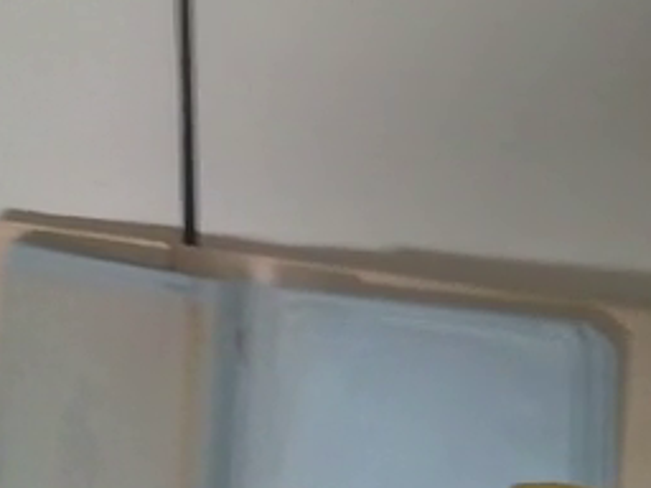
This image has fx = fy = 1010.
the spot at pixel (464,448) depth = 15 cm
real distance the spot at pixel (44,397) to the spot at pixel (161,336) = 4 cm
closest to lens, the spot at pixel (161,336) or the spot at pixel (649,171) = The spot at pixel (649,171)
